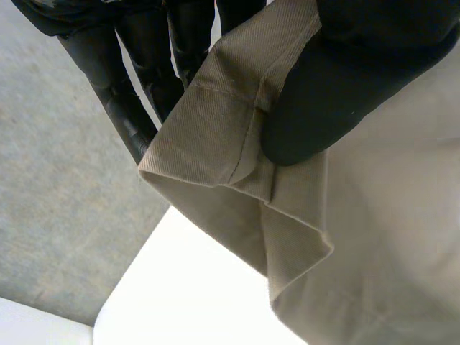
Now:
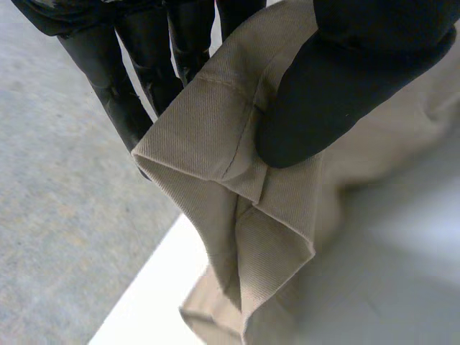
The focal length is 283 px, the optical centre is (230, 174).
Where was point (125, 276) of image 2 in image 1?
[141, 235]
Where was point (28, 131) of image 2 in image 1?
[48, 113]
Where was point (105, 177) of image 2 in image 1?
[120, 152]
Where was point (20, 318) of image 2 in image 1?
[59, 270]
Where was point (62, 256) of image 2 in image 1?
[88, 220]
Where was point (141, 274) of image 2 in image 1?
[155, 233]
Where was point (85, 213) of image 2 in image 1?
[105, 184]
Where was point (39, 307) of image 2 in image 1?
[74, 261]
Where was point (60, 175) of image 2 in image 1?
[81, 152]
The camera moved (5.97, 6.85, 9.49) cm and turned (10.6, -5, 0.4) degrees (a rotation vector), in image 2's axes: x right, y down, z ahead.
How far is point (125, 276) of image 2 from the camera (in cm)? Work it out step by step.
Same point in image 1: (141, 235)
Lens distortion: small
Without the rotation = (141, 235) rotated by (-10.6, 5, -0.4) degrees = (164, 291)
Disparity in x = 164 - 125 = 39 px
Pixels from centre = 164 - 230 = -66 px
Depth = (focal length * move right - pixels from centre * move ahead) / disparity = (283 * 5.97 - (-66) * 9.49) / 39 = (1689.51 - (-626.34)) / 39 = 2315.85 / 39 = 59.4 cm
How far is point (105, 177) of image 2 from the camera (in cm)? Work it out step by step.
Same point in image 1: (120, 152)
Lens distortion: small
Without the rotation = (120, 152) rotated by (-10.6, 5, -0.4) degrees = (147, 205)
Disparity in x = 147 - 105 = 42 px
Pixels from centre = 147 - 230 = -83 px
Depth = (focal length * move right - pixels from centre * move ahead) / disparity = (283 * 5.97 - (-83) * 9.49) / 42 = (1689.51 - (-787.67)) / 42 = 2477.18 / 42 = 59.0 cm
